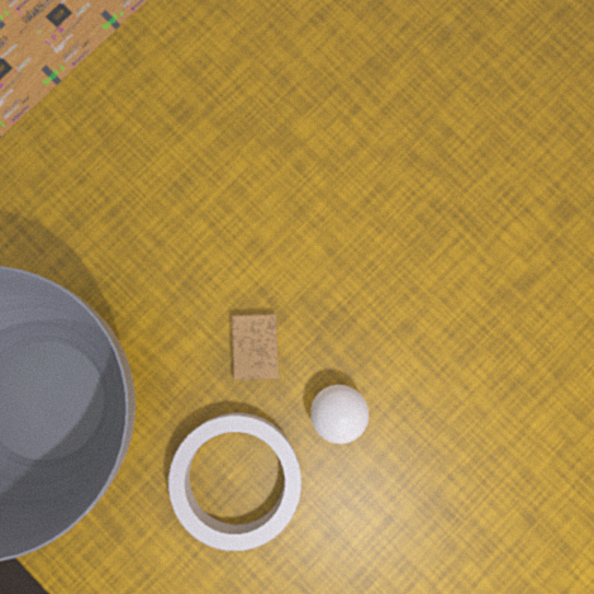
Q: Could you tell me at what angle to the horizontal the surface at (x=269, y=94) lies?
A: Approx. 0°
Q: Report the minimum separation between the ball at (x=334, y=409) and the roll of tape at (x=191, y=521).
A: Approx. 2.3 centimeters
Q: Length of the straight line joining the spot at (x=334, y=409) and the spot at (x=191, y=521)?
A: Approx. 13.6 centimeters
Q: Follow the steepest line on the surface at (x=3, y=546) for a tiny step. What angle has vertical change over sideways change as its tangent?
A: Approx. 82°
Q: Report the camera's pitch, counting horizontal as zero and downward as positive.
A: Approx. 83°
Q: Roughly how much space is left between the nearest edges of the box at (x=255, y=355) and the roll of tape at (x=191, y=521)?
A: Approx. 2.7 centimeters
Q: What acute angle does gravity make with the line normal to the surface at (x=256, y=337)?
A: Approx. 0°
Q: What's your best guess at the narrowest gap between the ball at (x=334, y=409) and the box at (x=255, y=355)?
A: Approx. 3.3 centimeters
